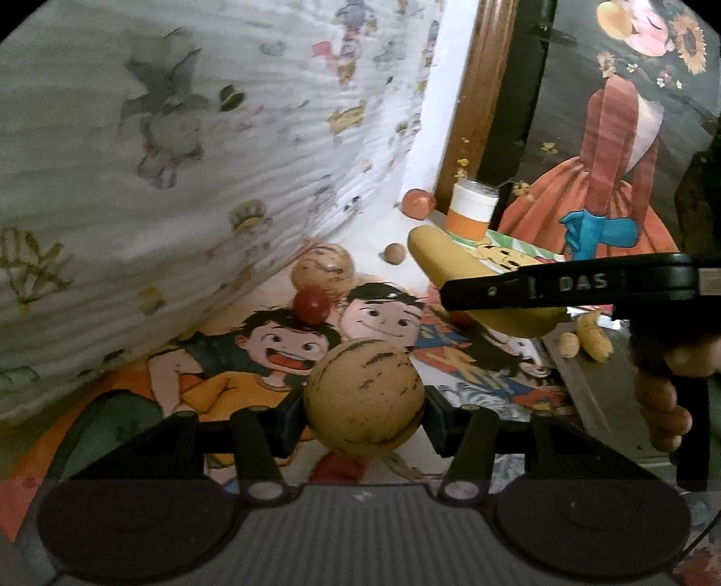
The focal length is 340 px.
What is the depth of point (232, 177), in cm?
16.2
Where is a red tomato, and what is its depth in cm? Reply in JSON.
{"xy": [311, 305], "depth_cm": 25.1}
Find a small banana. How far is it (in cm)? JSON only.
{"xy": [594, 336], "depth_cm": 30.7}
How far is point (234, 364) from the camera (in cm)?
20.1
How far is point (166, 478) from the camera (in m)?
0.057
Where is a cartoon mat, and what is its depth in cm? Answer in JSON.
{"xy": [252, 355], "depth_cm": 21.5}
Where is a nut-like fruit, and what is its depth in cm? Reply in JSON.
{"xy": [569, 344], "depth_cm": 29.8}
